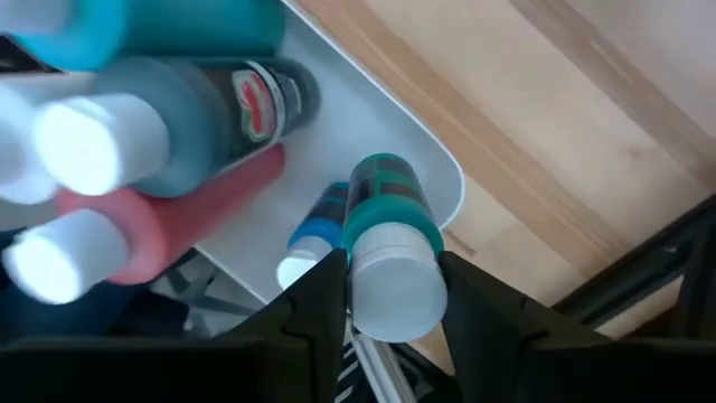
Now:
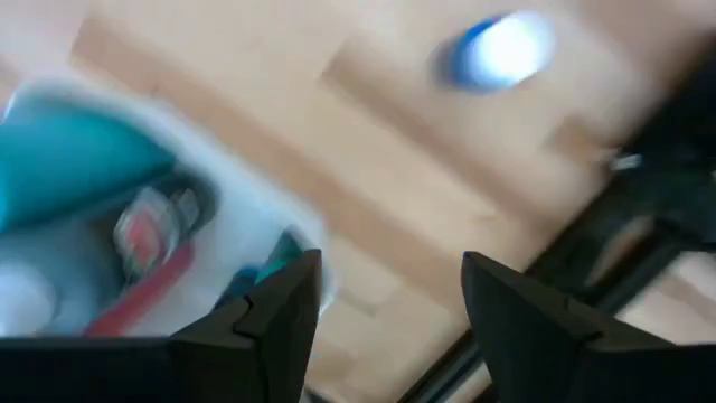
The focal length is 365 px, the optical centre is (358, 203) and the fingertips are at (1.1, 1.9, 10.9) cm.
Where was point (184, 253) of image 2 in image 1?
[277, 155]
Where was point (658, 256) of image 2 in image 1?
out of view
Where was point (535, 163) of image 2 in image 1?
out of view
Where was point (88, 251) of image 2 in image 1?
[206, 94]
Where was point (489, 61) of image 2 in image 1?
out of view
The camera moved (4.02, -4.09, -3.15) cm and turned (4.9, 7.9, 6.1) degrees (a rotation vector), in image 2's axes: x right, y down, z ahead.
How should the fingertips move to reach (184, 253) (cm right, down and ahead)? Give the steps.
In image 1: (277, 155)
Lens distortion: small
Corrected for the turn = (277, 155) rotated by (-4.9, -7.9, -6.1) degrees = (220, 197)
Shift in y = 197 - 253 = -56 px
Pixels from centre = 197 - 203 = -6 px
Depth = (focal length · move down - pixels from centre · move ahead) / shift = (365 · (-4.09) - (-6) · (-3.15)) / (-56) = (-1492.85 - 18.9) / (-56) = -1511.75 / (-56) = 27.0 cm
Right of the camera = (x - centre x) · depth / focal length = (184 - 358) · 27.0 / 365 = -12.9 cm
Down from the camera = (y - centre y) · depth / focal length = (253 - 203) · 27.0 / 365 = 3.7 cm
From the fingertips = (right, down, depth) - fingertips = (-12.9, 3.7, 27.0) - (1.1, 1.9, 10.9) = (-14.0, 1.8, 16.1) cm
Between the fingers? no
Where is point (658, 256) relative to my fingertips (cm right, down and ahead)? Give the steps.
In image 1: out of view, so can't triangulate
Estimated depth ≈ 26.1 cm
Right of the camera ≈ 21.7 cm
Down from the camera ≈ 3.9 cm
From the fingertips = (right, down, depth) - fingertips = (21.7, 3.9, 26.1) - (1.1, 1.9, 10.9) = (20.6, 2.0, 15.2) cm
Between the fingers? no
